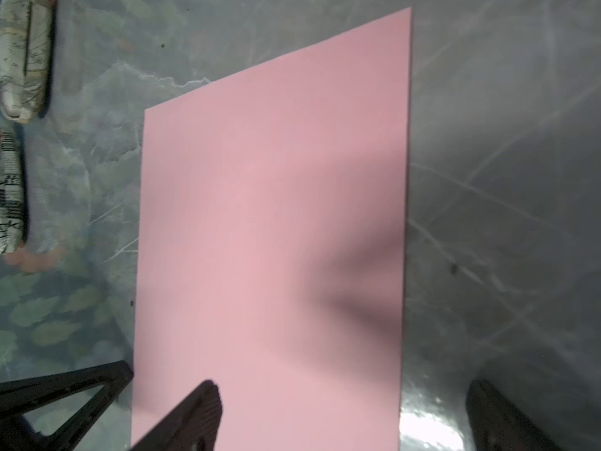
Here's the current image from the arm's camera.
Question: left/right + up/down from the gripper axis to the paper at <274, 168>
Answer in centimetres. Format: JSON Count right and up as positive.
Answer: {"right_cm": -3, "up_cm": 5}

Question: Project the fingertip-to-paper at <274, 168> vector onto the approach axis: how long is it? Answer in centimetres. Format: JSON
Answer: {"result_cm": 8}

